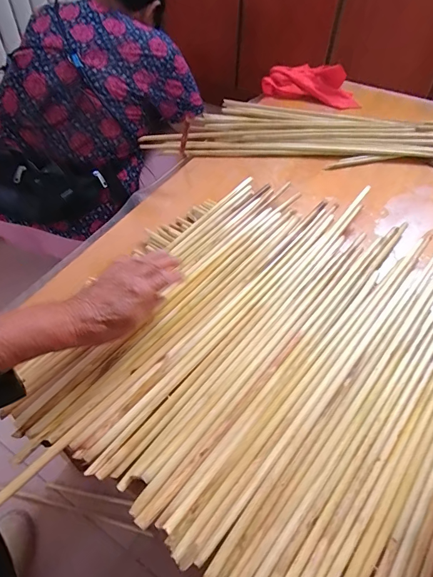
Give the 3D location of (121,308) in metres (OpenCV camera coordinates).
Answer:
(-0.095, 0.020, 0.384)

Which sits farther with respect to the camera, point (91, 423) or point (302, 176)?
point (302, 176)

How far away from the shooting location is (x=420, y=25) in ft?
4.082

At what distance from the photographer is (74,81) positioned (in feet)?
2.413

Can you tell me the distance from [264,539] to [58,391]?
25.0cm

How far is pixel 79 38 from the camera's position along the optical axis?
0.759 m

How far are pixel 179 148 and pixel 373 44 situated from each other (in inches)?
38.28

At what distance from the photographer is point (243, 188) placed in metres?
0.641

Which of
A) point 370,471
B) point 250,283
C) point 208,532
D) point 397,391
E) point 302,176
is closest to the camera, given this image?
point 208,532

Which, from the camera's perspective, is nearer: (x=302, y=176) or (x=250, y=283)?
(x=250, y=283)

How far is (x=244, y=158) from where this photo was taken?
76.0 centimetres

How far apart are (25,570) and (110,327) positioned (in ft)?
1.911

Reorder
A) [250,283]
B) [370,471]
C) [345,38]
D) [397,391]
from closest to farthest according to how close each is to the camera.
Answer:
1. [370,471]
2. [397,391]
3. [250,283]
4. [345,38]

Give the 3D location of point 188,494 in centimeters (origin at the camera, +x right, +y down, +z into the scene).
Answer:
(-2.6, 18.7, 35.1)

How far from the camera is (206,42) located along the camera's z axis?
4.530 feet

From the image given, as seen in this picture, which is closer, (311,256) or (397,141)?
(311,256)

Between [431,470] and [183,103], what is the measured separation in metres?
0.833

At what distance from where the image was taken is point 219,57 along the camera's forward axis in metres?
1.402

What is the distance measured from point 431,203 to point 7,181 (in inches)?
32.82

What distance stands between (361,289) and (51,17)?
2.561 feet

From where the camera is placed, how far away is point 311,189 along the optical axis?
0.708 m

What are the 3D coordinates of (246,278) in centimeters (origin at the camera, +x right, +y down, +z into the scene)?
(4.2, -1.4, 53.1)

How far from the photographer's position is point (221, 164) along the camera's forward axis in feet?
2.456
